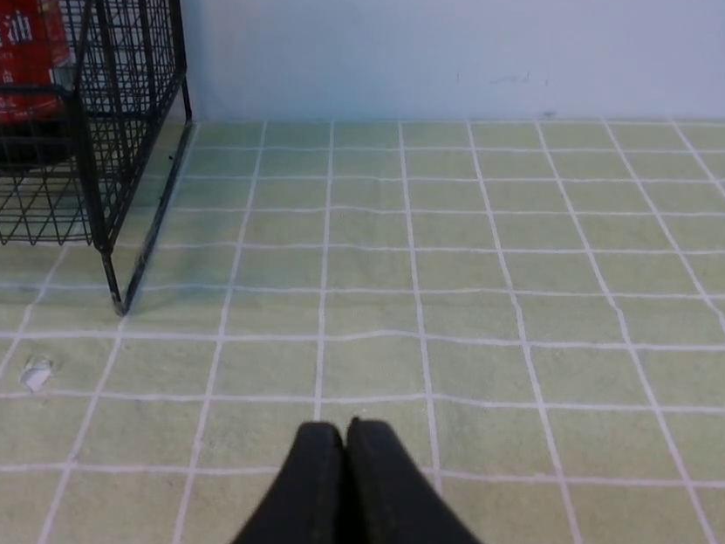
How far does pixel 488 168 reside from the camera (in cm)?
51.7

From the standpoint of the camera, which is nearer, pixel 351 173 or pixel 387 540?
pixel 387 540

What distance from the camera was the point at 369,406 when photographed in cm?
33.8

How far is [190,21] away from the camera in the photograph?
0.533m

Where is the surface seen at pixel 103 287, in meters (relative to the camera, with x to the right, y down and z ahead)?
(-0.135, 0.008, 0.405)

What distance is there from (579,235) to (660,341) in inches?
3.67

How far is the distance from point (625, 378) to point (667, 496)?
0.064m

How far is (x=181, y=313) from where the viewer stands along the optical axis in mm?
388

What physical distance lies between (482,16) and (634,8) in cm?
9.9

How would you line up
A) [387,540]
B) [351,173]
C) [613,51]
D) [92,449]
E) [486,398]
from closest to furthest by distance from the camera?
[387,540] → [92,449] → [486,398] → [351,173] → [613,51]

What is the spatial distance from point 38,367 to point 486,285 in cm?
22.2

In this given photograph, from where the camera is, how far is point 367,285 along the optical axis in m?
0.409

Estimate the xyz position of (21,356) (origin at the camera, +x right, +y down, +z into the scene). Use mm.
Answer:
(-158, 39, 360)

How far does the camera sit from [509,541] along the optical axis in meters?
0.286

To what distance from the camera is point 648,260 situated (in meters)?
0.433

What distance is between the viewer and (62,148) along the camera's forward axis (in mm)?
421

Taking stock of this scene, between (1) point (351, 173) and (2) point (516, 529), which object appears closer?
(2) point (516, 529)

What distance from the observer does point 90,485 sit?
0.302m

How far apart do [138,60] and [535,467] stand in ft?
1.069

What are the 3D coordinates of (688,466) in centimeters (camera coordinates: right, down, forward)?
(12.6, 7.6, 31.6)

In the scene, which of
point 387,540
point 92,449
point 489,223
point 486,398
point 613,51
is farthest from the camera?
point 613,51

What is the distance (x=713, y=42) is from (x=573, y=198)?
0.165 meters

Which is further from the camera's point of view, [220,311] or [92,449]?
[220,311]
